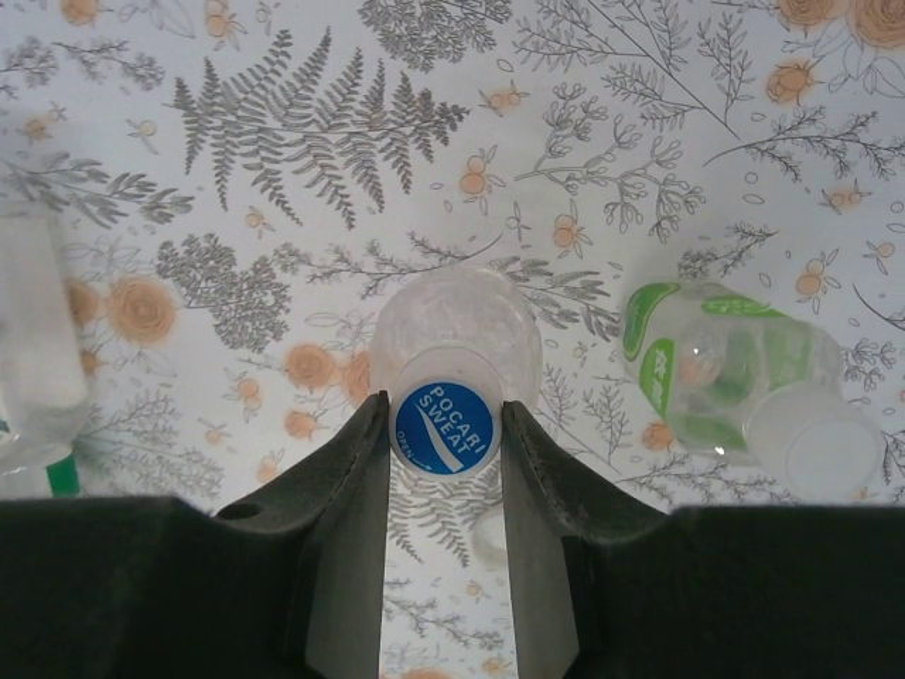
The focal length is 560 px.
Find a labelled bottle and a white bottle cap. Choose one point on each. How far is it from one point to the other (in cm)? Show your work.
Labelled bottle: pixel (740, 375), depth: about 20.6 cm
White bottle cap: pixel (822, 449), depth: about 16.4 cm
Difference across the image: about 1.9 cm
Depth difference = 20.6 - 16.4 = 4.2 cm
Distance = sqrt(difference across the image^2 + depth difference^2) = sqrt(1.9^2 + 4.2^2) = 4.6 cm
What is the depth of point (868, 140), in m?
0.287
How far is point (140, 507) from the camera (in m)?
0.035
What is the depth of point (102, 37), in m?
0.291
